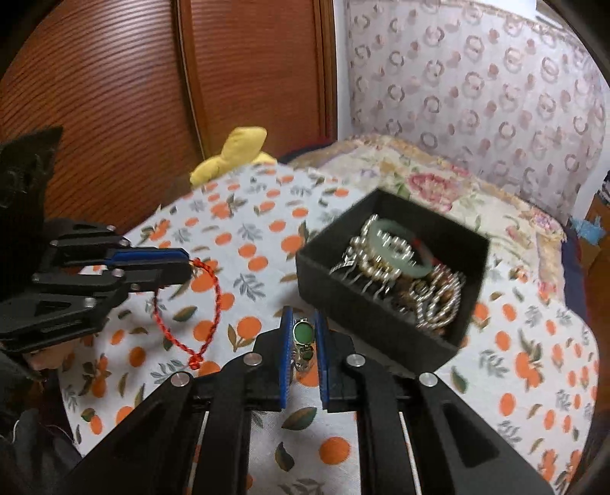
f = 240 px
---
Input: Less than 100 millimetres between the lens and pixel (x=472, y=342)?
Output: no
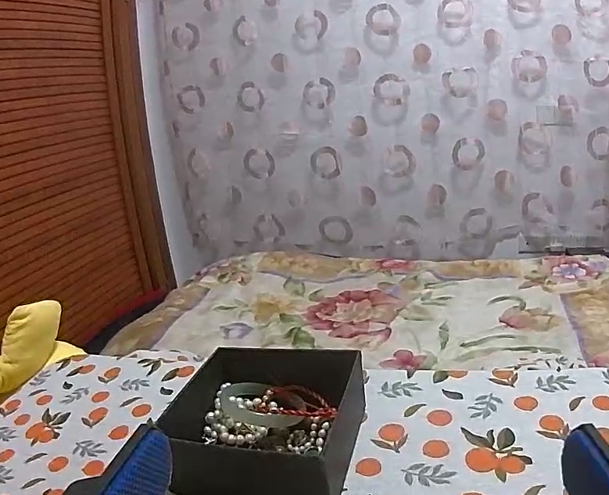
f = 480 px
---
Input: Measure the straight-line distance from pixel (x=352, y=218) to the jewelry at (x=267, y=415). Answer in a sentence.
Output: The distance is about 1960 millimetres.
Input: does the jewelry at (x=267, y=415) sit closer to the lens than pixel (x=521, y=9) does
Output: yes
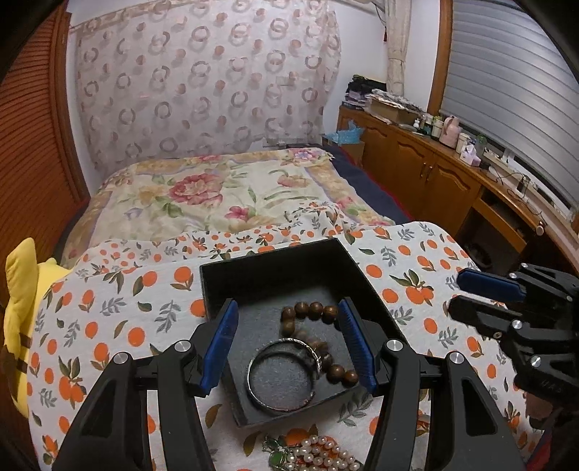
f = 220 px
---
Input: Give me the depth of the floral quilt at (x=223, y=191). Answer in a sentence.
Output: Its depth is about 908 millimetres.
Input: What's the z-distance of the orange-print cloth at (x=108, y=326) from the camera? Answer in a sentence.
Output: It's roughly 169 millimetres from the lens.
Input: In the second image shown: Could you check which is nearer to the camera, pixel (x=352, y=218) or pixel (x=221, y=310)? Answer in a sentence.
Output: It looks like pixel (x=221, y=310) is nearer.
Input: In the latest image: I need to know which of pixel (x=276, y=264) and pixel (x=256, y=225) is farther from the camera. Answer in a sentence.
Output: Pixel (x=256, y=225) is deeper.
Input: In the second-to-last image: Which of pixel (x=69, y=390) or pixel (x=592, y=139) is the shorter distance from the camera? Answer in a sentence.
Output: It looks like pixel (x=69, y=390) is nearer.
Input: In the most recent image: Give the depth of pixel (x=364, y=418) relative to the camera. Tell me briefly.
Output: About 139 millimetres from the camera.
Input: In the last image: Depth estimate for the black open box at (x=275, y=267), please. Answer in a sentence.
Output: That's 204 millimetres.
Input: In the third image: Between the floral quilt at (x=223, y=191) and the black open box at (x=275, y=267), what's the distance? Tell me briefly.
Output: Estimated: 796 millimetres.
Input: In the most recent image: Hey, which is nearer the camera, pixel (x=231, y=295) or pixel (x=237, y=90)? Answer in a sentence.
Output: Pixel (x=231, y=295) is closer to the camera.
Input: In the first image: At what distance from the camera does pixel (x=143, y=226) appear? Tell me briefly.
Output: Approximately 311 millimetres.
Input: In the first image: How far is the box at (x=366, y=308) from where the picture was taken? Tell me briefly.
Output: Roughly 144 millimetres from the viewpoint.
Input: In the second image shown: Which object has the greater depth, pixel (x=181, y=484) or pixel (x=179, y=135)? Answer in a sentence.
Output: It would be pixel (x=179, y=135).
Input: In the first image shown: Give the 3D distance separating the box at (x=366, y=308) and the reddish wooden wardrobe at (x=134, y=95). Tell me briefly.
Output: Around 861 millimetres, point to point.
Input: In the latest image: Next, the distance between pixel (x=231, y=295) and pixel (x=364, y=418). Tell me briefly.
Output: Approximately 166 millimetres.
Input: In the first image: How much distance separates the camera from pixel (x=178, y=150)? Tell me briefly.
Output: Around 705 millimetres.
